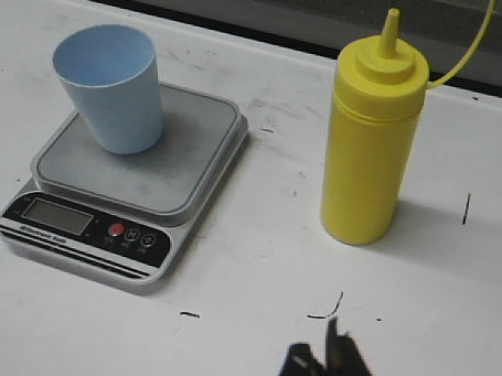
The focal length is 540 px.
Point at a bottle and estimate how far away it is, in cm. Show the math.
Location: (381, 78)
Edge pixels: (330, 119), (414, 133)
Size in the image = sqrt((414 - 330)**2 + (133 - 119)**2) = 85 px
True size ~ 5.7 cm
Distance = focal length * true size / size in the image = 540 * 5.7 / 85 = 36.2 cm
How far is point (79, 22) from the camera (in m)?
0.630
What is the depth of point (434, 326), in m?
0.426
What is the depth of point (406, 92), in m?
0.336
